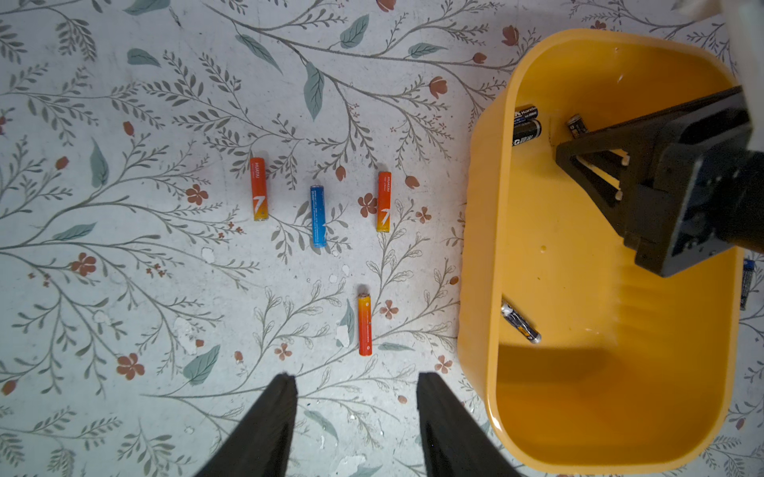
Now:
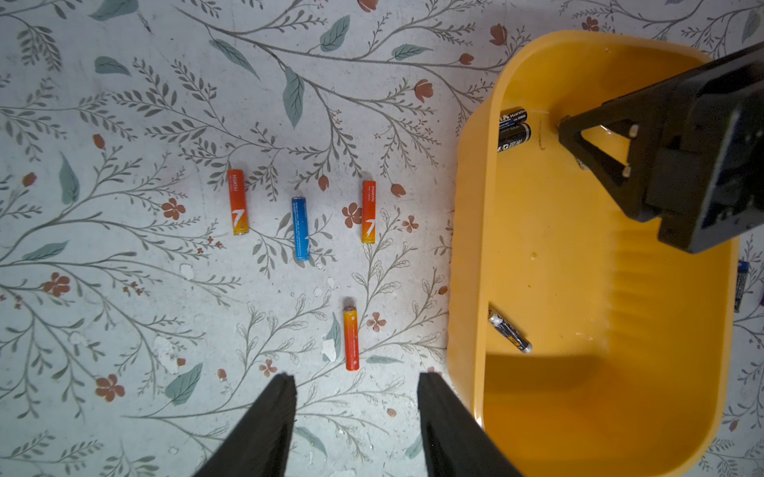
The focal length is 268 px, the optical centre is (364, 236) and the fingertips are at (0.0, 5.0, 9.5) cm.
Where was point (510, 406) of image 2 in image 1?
[520, 394]
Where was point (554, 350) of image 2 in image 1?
[563, 342]
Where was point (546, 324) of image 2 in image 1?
[555, 316]
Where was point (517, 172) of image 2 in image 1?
[529, 167]
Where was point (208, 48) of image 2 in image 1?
[234, 43]
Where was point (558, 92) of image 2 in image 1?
[568, 90]
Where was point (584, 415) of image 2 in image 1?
[592, 407]
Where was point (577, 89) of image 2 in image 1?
[588, 87]
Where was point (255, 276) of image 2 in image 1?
[273, 261]
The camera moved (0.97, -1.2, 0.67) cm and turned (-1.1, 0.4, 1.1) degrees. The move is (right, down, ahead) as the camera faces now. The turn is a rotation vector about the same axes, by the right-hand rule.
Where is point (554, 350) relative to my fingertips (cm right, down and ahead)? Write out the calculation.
In image 1: (563, 342)
Lens distortion: small
Without the rotation = (563, 342) rotated by (1.1, -0.4, -1.1) degrees = (561, 332)
Parallax in y = 332 - 350 = -18 px
Pixels from centre = 332 - 236 = 96 px
Depth = (focal length * move down - pixels from centre * move ahead) / parallax = (268 * (-1.2) - 96 * 0.67) / (-18) = (-321.6 - 64.32) / (-18) = -385.92 / (-18) = 21.4 cm
Right of the camera ~ 15.3 cm
Down from the camera ~ 8.6 cm
From the fingertips = (right, down, depth) - fingertips = (15.3, 8.6, 21.4) - (0.0, 5.0, 9.5) = (15.3, 3.6, 11.9) cm
If I closed now, would that point be between the fingertips? no
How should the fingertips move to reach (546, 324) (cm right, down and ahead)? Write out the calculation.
In image 1: (555, 316)
Lens distortion: small
Without the rotation = (555, 316) rotated by (1.1, -0.4, -1.1) degrees = (553, 306)
Parallax in y = 306 - 324 = -18 px
Pixels from centre = 306 - 236 = 70 px
Depth = (focal length * move down - pixels from centre * move ahead) / parallax = (268 * (-1.2) - 70 * 0.67) / (-18) = (-321.6 - 46.9) / (-18) = -368.5 / (-18) = 20.5 cm
Right of the camera ~ 14.0 cm
Down from the camera ~ 6.4 cm
From the fingertips = (right, down, depth) - fingertips = (14.0, 6.4, 20.5) - (0.0, 5.0, 9.5) = (14.0, 1.4, 11.0) cm
If I closed now, would that point be between the fingertips? no
